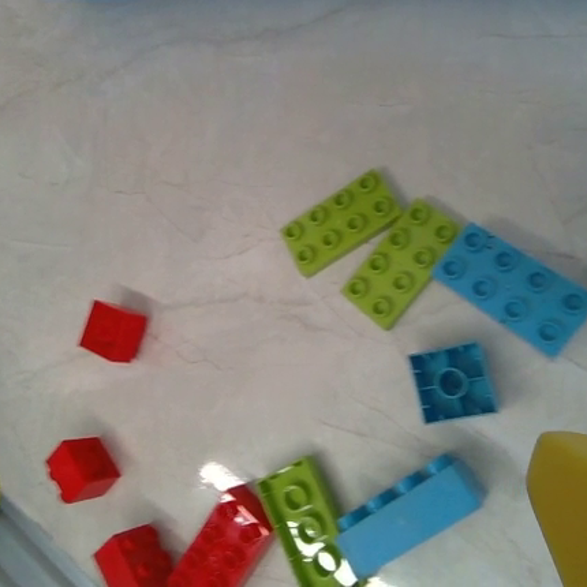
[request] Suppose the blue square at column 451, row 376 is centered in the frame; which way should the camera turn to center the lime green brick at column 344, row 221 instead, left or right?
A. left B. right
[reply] A.
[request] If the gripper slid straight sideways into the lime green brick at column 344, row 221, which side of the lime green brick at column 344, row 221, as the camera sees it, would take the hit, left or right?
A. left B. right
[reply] A.
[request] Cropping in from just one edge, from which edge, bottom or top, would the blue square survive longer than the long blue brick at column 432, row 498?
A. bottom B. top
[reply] A.
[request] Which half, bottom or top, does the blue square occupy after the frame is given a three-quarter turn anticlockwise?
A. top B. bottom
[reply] B.
